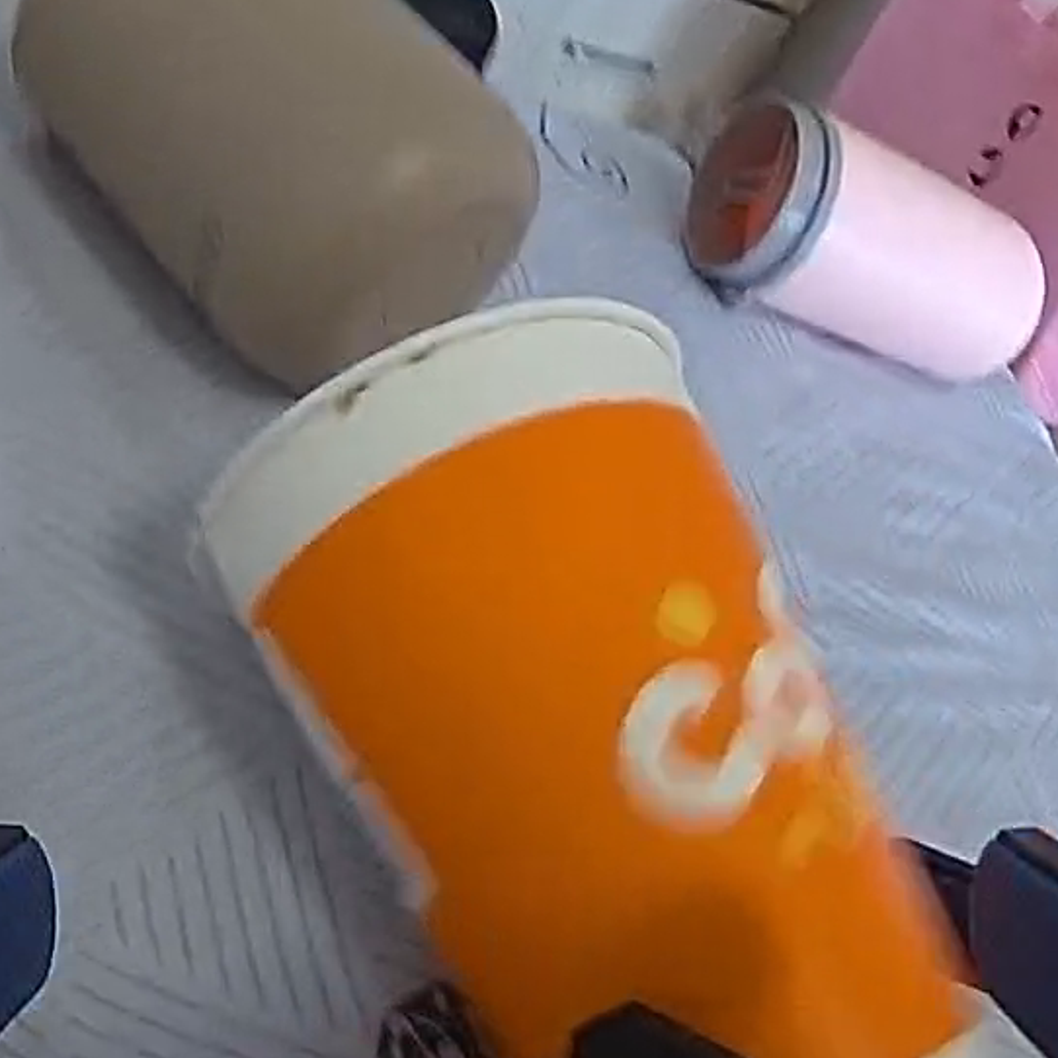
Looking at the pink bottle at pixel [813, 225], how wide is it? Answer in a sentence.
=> My estimate is 5.9 centimeters.
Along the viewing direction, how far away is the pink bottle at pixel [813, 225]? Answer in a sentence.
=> The pink bottle at pixel [813, 225] sits about 40.5 centimeters away.
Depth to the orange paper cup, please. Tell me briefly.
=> Close to 18.0 centimeters.
